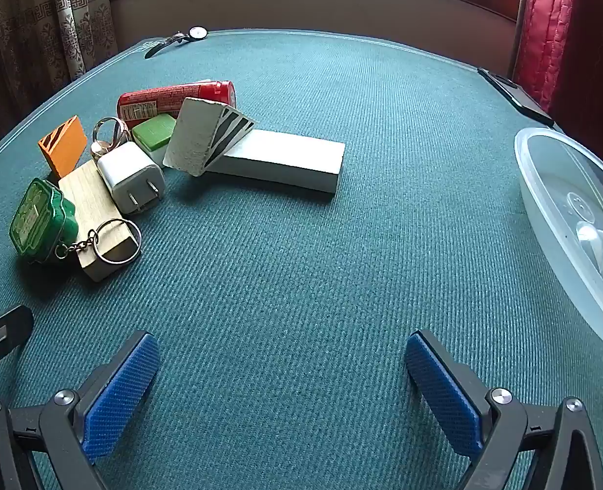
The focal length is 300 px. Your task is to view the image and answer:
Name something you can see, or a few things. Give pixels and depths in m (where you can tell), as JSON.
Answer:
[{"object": "white charger plug", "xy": [131, 176], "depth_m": 0.137}, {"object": "green bottle-shaped tin", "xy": [40, 217], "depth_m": 0.108}, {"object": "long white block", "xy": [282, 164], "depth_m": 0.156}, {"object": "clear plastic container", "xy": [599, 239]}, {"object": "white triangular block", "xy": [197, 137], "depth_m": 0.147}, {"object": "red can", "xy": [177, 98]}]

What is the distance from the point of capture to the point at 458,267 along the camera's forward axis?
13.9cm

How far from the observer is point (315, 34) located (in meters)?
0.411

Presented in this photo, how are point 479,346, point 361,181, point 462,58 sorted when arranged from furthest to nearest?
point 462,58, point 361,181, point 479,346

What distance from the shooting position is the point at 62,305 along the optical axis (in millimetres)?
113

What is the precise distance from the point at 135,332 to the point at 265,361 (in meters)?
0.051

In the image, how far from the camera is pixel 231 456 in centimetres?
8.5

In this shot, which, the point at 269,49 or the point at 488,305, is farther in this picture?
the point at 269,49

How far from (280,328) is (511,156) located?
250mm

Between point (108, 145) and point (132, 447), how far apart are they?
19.4cm

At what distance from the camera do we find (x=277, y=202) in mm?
159

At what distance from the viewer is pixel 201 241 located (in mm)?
141

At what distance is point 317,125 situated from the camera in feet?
0.688

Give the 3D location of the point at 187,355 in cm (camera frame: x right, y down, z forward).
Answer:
(-4.5, 4.4, 10.7)

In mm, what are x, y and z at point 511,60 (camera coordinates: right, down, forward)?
(450, -386, 429)

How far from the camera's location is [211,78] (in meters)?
0.270

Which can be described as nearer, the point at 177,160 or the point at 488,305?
the point at 488,305

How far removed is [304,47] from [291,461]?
17.14 inches
